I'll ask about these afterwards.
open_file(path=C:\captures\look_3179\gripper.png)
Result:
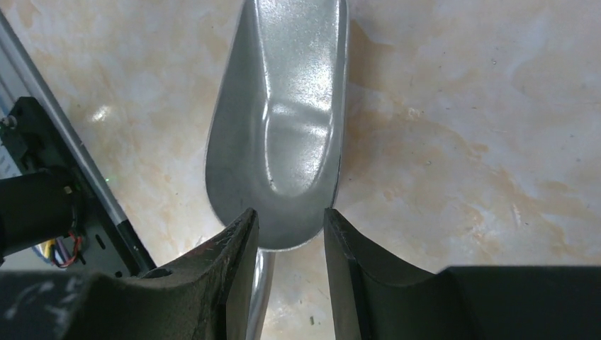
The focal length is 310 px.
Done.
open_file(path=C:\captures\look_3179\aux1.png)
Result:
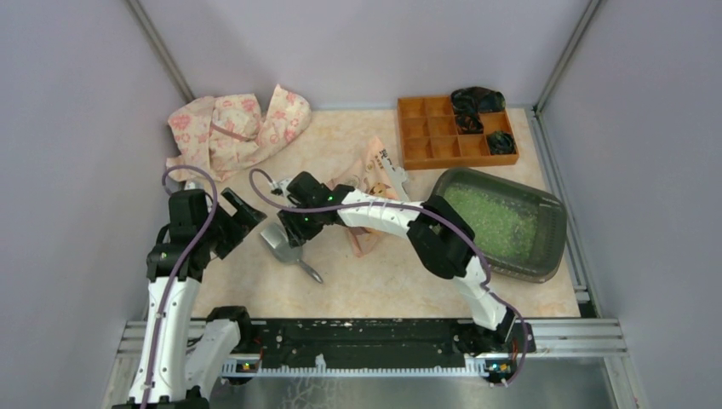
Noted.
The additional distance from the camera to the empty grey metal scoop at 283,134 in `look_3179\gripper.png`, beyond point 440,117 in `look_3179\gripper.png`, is 2.9 cm.
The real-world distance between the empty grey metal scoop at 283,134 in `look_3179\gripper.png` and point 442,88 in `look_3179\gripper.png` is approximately 9.2 cm.
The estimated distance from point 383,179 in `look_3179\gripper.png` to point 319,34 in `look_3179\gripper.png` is 8.8 cm.
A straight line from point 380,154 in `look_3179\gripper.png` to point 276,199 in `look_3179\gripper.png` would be 7.0 cm long.
